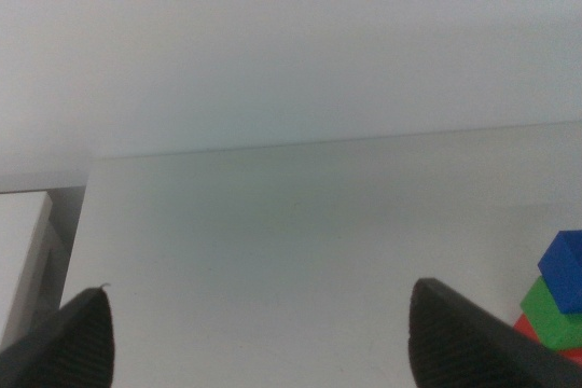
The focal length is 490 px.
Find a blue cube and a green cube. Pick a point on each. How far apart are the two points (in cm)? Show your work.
Blue cube: at (564, 263), depth: about 40.9 cm
Green cube: at (562, 329), depth: about 41.9 cm
Gap across the image: about 5.8 cm
Depth gap = 41.9 - 40.9 = 1.0 cm
Distance = sqrt(gap across the image^2 + depth gap^2) = sqrt(5.8^2 + 1.0^2) = 5.9 cm
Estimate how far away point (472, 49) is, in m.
0.61
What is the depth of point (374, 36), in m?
0.59
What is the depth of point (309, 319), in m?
0.53
